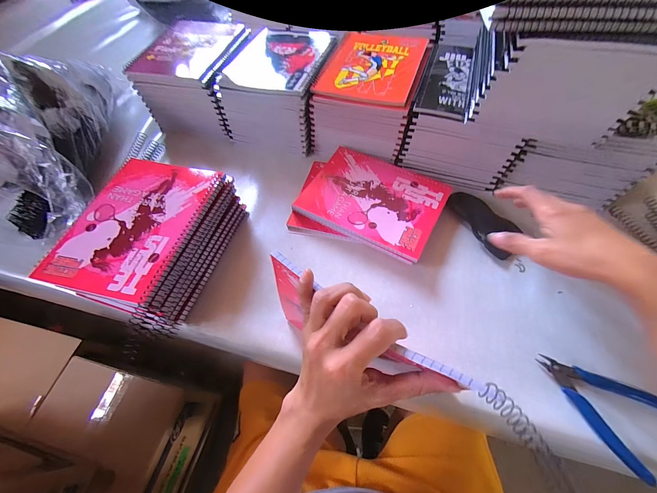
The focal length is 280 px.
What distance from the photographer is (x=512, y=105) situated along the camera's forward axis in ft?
1.106

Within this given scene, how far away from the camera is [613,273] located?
22.8 centimetres

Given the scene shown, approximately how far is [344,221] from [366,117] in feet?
0.560

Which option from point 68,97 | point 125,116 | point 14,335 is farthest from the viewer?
point 14,335

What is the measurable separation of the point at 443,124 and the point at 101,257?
47.2cm

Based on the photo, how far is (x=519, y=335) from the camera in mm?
339

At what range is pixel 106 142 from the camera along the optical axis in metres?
0.521

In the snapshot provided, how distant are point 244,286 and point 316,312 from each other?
19.9 centimetres

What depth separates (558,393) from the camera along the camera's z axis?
30.2 cm

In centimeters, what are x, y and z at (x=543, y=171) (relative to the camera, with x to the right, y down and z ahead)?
(31.4, -10.9, 41.1)

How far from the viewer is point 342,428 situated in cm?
76.5

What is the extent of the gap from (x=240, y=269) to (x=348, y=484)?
0.340 metres

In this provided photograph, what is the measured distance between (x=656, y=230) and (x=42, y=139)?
0.850 metres

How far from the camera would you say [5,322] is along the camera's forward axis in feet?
2.847

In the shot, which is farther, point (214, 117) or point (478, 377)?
point (214, 117)

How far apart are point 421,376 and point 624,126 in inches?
16.82

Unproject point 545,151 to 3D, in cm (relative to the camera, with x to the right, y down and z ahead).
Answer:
(30.0, -13.1, 38.8)

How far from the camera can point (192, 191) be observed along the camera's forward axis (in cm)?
37.5

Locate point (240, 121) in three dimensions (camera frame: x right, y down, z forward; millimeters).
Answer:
(-157, -222, 498)

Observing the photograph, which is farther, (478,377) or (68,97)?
(68,97)

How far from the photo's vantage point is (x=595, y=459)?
274 millimetres

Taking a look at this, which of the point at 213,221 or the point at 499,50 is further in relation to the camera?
the point at 213,221

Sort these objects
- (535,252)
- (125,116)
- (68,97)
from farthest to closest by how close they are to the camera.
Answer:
(125,116), (68,97), (535,252)
